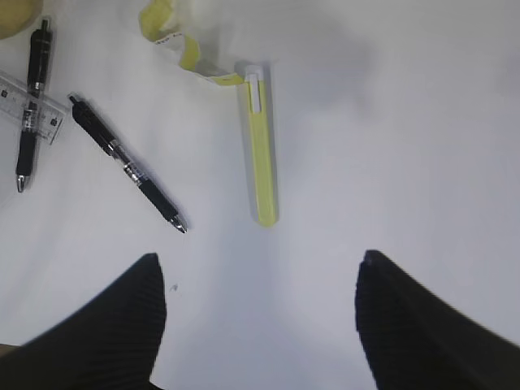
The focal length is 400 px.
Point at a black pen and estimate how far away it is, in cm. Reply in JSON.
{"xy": [84, 115], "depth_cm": 33.2}
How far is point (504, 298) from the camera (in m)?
0.312
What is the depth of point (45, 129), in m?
0.336
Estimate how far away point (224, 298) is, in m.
0.343
